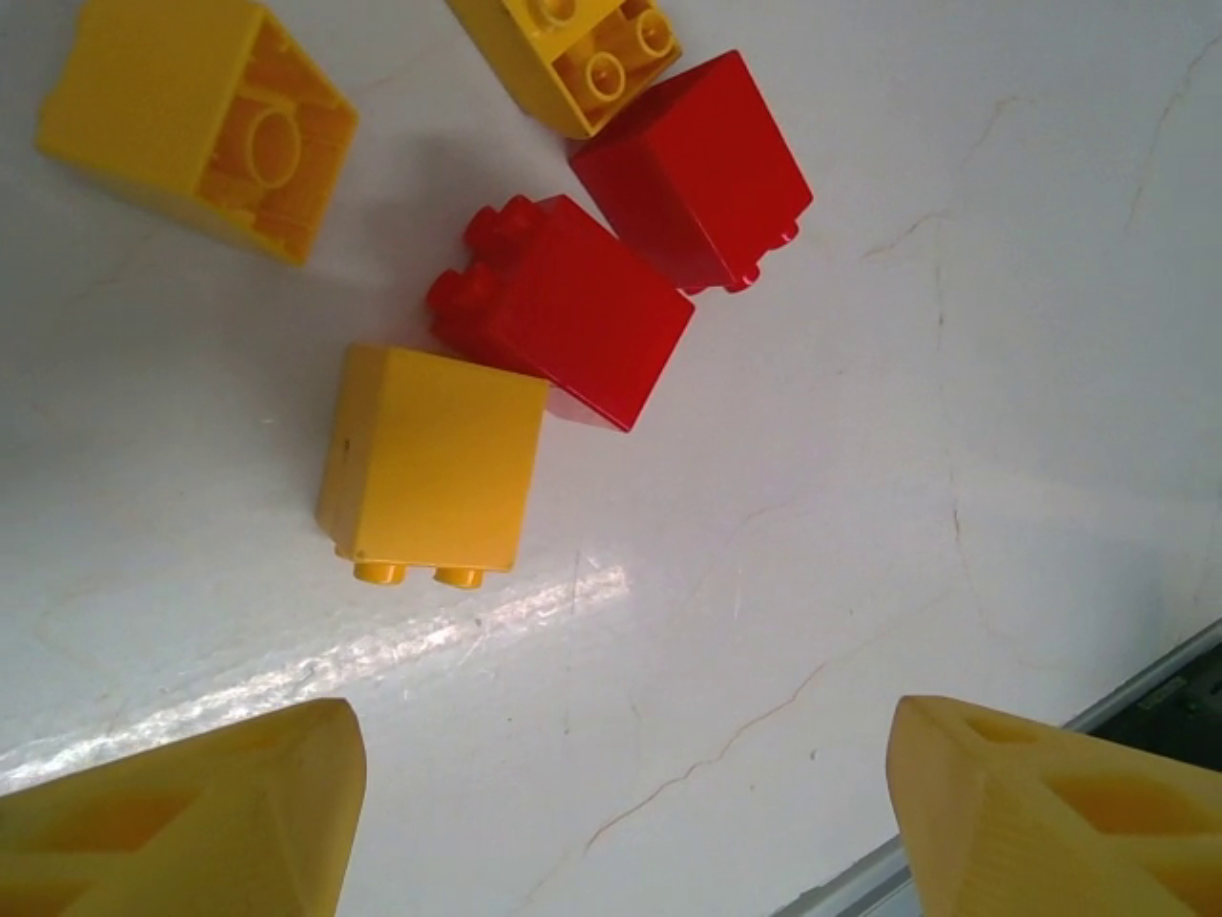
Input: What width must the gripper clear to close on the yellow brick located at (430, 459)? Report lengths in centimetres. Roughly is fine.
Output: About 4 cm, judging by the image.
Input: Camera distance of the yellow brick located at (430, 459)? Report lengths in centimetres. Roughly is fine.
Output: Approximately 13 cm.
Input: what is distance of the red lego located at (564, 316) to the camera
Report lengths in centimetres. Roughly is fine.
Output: 14 cm.
